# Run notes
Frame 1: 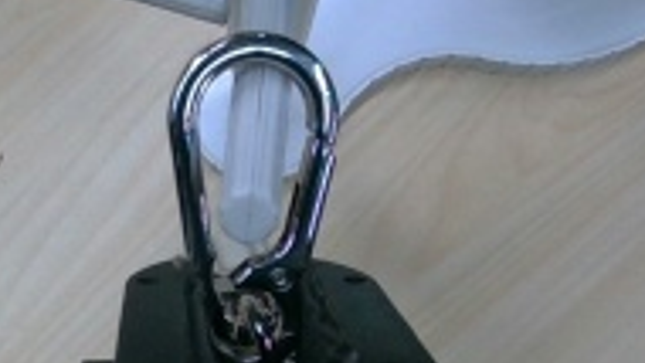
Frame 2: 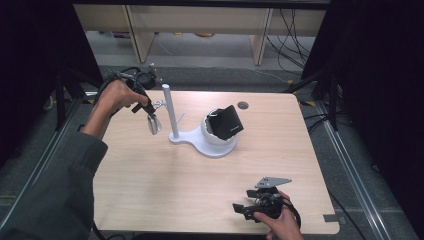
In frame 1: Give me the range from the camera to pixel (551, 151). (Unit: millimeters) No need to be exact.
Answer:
315
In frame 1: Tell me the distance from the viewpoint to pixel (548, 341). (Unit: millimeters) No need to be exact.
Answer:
308
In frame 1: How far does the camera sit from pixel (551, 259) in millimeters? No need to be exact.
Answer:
311
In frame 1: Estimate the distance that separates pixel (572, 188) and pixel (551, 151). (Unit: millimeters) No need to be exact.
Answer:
17
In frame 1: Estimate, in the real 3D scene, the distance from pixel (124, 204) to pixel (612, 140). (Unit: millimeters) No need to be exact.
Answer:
196
